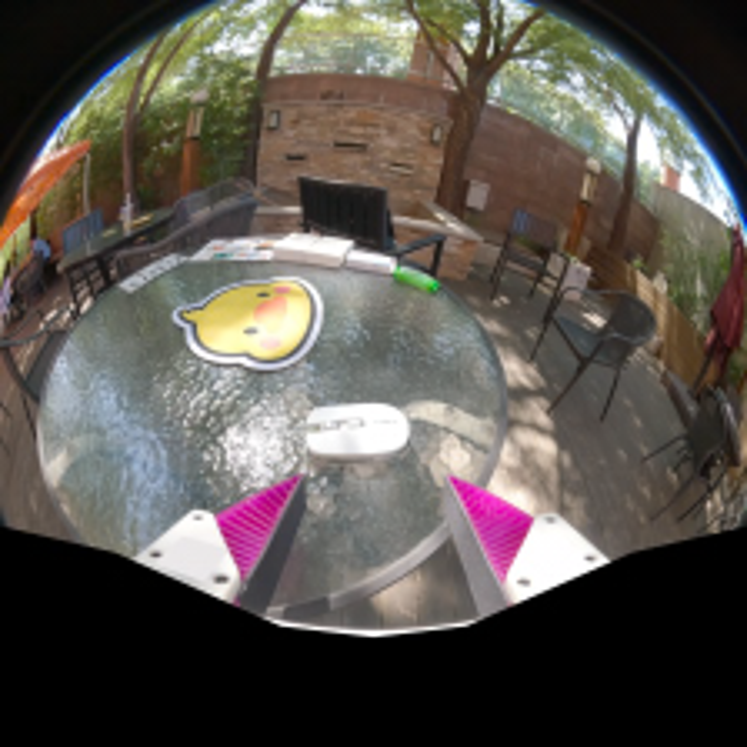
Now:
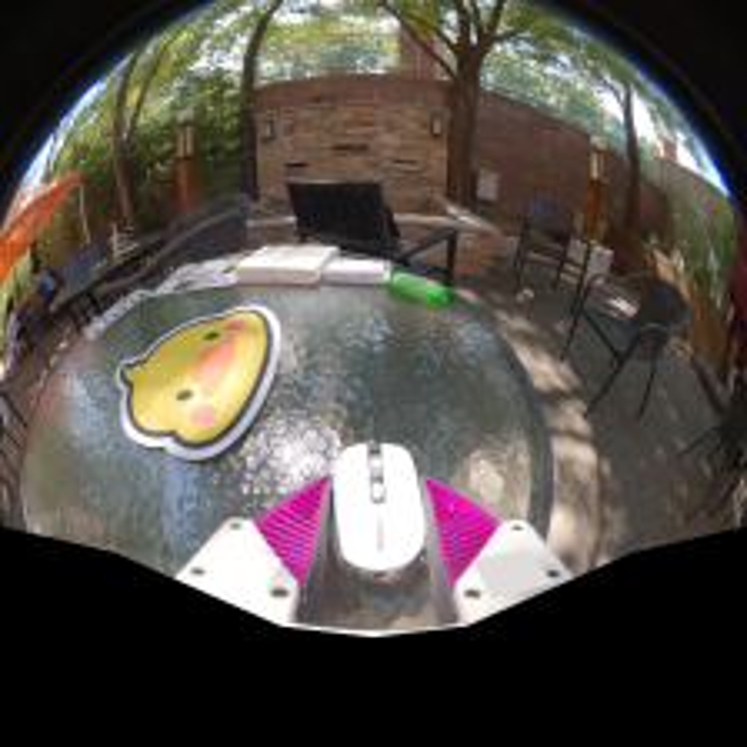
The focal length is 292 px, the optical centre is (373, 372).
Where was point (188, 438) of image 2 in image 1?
[260, 357]
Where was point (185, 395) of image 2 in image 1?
[251, 331]
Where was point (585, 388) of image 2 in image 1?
[550, 388]
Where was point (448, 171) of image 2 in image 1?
[441, 178]
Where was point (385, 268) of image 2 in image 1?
[391, 262]
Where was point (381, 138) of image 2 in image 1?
[381, 139]
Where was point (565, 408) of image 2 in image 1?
[529, 403]
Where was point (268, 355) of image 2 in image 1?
[314, 312]
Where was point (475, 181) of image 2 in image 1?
[465, 190]
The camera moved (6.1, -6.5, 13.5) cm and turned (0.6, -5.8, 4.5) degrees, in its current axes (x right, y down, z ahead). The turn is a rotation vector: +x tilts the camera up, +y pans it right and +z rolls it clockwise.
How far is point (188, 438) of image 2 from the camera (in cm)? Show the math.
Same point in image 1: (260, 357)
Lens distortion: too large to triangulate
Estimated depth ≈ 21.6 cm
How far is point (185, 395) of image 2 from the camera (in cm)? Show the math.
Same point in image 1: (251, 331)
Lens distortion: too large to triangulate
Estimated depth ≈ 25.4 cm
